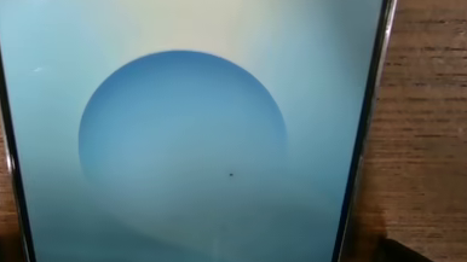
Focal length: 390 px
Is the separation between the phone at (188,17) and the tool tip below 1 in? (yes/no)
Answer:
No
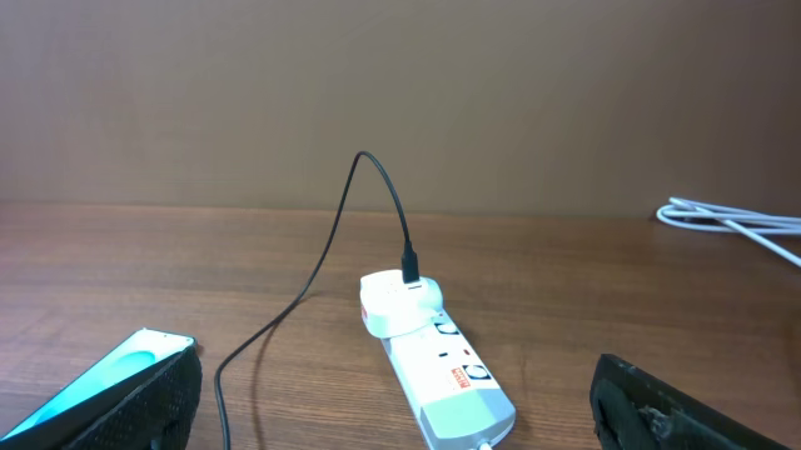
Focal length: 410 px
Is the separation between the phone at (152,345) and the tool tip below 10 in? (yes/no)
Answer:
No
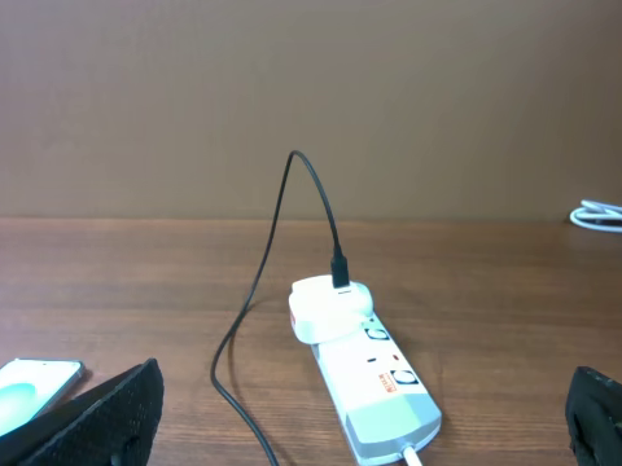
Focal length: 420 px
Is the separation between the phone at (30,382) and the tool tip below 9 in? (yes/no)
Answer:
No
